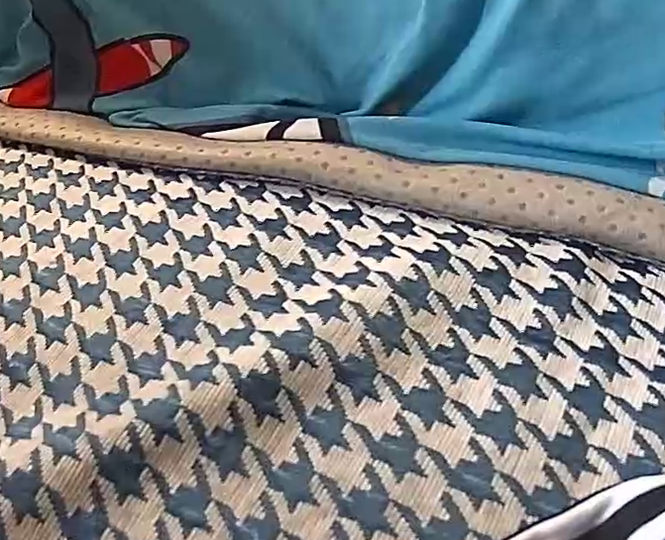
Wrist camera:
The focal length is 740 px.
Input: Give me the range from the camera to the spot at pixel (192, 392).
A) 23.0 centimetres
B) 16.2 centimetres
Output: A) 23.0 centimetres
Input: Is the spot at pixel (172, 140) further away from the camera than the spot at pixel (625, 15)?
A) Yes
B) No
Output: A) Yes
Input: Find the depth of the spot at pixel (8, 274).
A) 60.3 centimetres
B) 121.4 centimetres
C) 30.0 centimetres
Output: C) 30.0 centimetres
